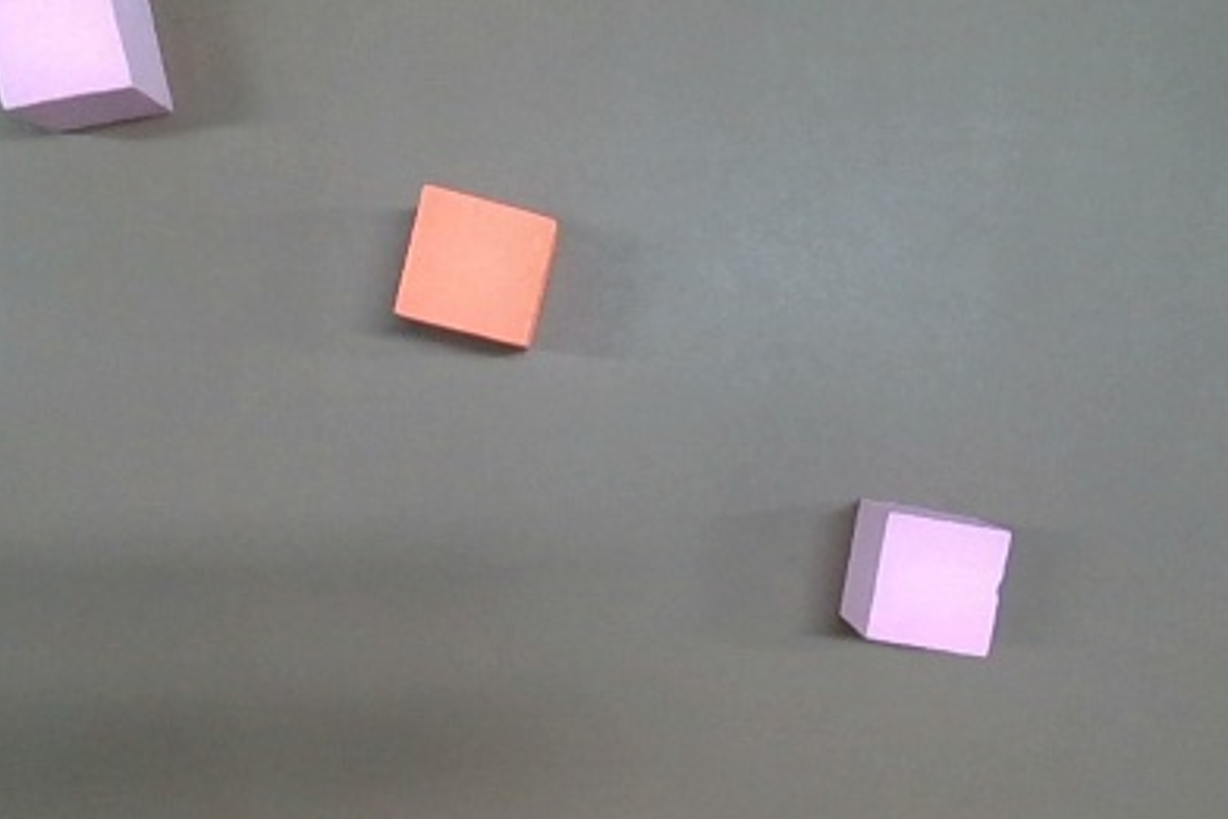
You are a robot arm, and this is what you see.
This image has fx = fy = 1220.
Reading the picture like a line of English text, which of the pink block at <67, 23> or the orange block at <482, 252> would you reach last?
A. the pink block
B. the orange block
B.

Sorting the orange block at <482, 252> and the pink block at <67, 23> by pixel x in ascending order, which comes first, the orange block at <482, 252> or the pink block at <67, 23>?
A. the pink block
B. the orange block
A.

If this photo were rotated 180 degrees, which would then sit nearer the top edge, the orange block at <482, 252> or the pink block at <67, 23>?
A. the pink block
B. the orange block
B.

